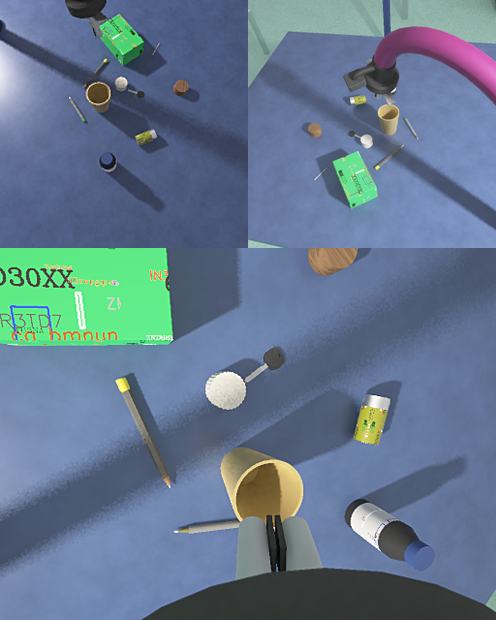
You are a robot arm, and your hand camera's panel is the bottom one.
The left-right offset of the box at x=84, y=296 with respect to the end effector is 139 millimetres left.
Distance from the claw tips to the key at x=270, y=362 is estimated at 278 millimetres.
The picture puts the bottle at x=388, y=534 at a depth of 383 millimetres.
